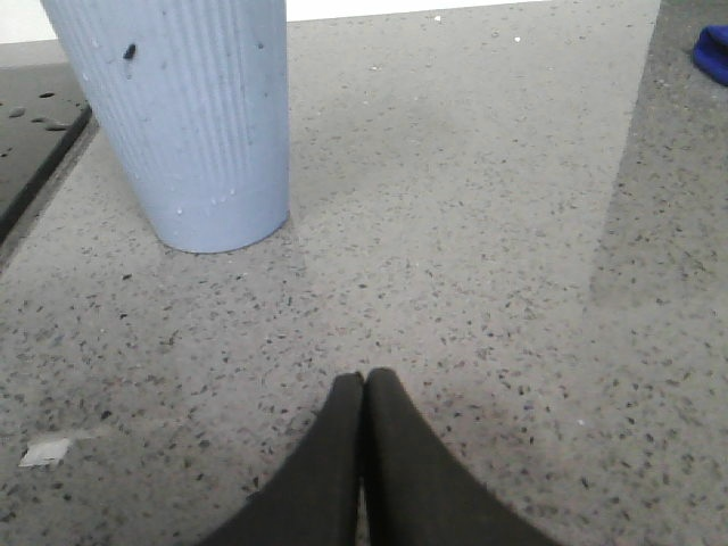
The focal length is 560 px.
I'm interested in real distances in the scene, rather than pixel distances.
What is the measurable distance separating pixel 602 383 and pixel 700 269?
2.85 inches

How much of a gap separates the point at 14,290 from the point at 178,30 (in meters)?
0.12

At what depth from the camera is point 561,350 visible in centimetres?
17.2

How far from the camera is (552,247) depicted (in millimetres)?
214

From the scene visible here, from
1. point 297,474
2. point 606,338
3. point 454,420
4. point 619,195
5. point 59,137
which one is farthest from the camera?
point 59,137

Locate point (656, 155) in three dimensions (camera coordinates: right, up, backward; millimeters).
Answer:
(138, 51, -269)

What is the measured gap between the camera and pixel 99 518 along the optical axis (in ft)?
0.44

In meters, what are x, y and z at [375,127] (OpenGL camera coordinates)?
(0.004, 0.074, -0.311)

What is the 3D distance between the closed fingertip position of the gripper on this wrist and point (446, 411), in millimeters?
45

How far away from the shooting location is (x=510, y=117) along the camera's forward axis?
313 mm

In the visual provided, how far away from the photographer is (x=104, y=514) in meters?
0.14

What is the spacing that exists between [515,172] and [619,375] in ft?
0.41

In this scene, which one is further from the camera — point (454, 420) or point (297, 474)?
point (454, 420)

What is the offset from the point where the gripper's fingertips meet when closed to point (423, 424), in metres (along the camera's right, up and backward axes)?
(0.008, 0.005, 0.027)

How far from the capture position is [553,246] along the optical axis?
0.21m

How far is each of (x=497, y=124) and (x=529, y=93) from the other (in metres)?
0.05

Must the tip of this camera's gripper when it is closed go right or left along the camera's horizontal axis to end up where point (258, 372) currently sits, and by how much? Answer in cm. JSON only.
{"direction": "left", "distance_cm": 3.4}

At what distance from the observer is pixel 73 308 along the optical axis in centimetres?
19.8

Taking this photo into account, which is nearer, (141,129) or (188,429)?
(188,429)

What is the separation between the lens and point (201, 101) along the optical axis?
0.18m

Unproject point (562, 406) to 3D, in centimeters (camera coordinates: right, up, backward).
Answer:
(5.4, -4.0, -15.5)

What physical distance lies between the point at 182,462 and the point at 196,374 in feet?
0.10

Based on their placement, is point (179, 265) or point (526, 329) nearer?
point (526, 329)

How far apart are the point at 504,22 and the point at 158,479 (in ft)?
1.47

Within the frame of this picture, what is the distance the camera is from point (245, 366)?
0.565 ft

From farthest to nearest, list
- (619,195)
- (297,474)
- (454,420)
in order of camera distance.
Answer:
(619,195) > (454,420) > (297,474)

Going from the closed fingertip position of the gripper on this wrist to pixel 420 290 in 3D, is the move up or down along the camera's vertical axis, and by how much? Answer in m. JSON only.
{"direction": "up", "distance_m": 0.021}
